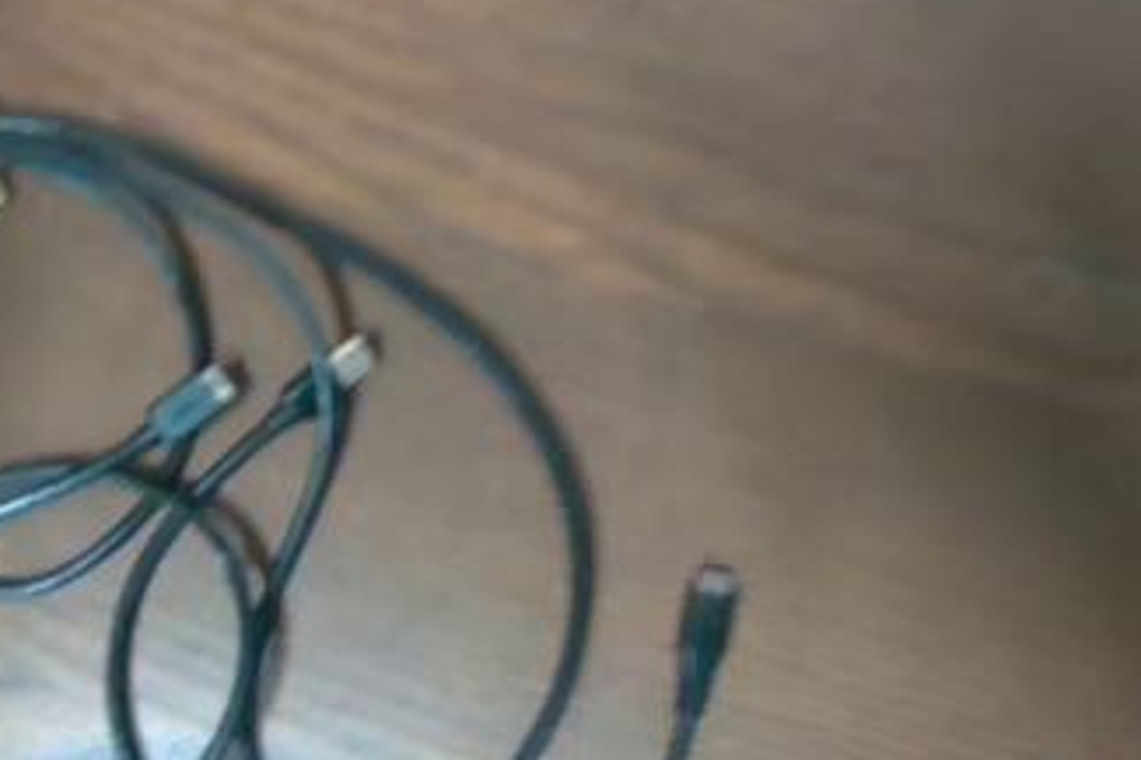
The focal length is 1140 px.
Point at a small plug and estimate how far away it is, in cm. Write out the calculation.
Position in the image: (708, 604)
Endpoints: (685, 716), (718, 566)
Size in pixels = sqrt((718 - 685)^2 + (716 - 566)^2) = 154 px
True size: about 4.8 cm
Distance = focal length * true size / size in pixels = 1140 * 4.8 / 154 = 35.5 cm
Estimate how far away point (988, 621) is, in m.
0.355
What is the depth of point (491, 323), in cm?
37.5
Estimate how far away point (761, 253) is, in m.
0.374
